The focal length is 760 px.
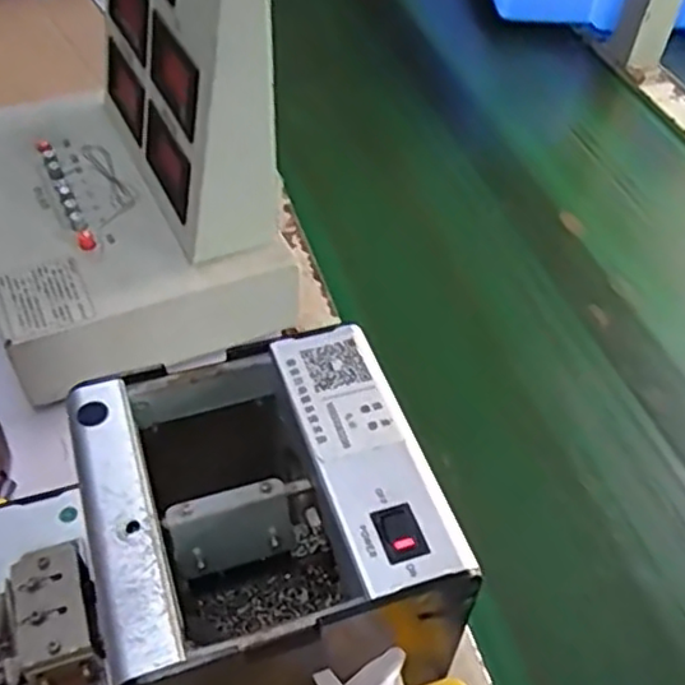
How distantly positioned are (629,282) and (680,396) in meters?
0.121

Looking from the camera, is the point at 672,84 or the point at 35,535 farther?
the point at 672,84

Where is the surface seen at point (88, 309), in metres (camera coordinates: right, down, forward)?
(-0.147, -0.018, 0.450)

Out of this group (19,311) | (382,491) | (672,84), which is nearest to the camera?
(382,491)

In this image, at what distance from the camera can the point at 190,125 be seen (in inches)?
17.33

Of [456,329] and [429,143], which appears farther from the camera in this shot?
[429,143]

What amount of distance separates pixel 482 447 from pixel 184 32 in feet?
0.984

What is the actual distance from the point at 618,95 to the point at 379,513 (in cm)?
72.0

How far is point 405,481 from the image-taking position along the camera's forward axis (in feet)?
0.907

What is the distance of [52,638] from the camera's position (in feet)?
0.901

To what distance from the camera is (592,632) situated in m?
0.406

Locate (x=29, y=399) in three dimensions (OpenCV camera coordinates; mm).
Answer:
(-188, 36, 463)

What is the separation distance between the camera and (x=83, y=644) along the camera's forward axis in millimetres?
274

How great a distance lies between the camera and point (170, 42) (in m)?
0.460

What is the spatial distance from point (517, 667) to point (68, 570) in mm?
234

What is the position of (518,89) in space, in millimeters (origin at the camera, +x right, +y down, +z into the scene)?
(209, -295, 928)

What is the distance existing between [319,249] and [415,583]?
377 millimetres

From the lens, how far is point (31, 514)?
13.17 inches

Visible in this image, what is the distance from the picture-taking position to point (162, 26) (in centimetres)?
46.5

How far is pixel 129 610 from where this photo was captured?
0.240 m

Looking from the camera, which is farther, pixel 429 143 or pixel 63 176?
pixel 429 143

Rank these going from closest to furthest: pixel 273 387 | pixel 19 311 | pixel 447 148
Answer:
1. pixel 273 387
2. pixel 19 311
3. pixel 447 148

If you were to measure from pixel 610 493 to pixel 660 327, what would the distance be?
160 millimetres
